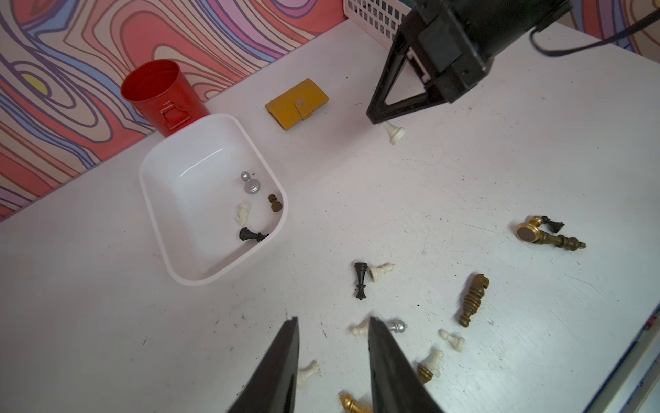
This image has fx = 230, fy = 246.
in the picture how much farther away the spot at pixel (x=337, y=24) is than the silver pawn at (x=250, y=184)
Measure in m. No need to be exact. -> 0.23 m.
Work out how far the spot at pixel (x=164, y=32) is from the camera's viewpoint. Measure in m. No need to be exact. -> 0.42 m.
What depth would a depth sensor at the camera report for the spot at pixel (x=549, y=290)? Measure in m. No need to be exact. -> 0.28 m.
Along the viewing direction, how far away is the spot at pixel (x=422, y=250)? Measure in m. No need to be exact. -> 0.32 m.
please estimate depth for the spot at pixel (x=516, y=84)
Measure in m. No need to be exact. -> 0.43 m.
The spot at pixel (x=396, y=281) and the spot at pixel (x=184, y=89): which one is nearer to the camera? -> The spot at pixel (x=396, y=281).
